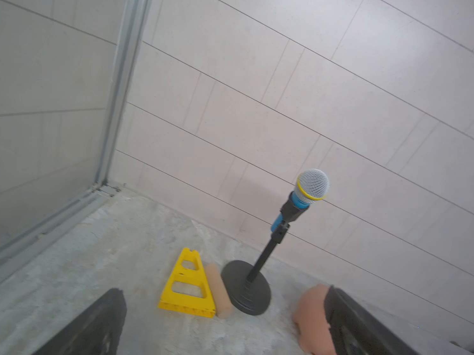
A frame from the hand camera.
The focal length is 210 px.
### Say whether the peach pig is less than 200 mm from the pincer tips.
no

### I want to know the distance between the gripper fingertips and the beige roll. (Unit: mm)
318 mm

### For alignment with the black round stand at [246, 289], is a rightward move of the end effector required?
yes

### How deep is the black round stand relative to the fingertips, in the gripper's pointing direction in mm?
212 mm

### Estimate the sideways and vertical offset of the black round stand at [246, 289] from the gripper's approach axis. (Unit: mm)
right: 40 mm, down: 286 mm

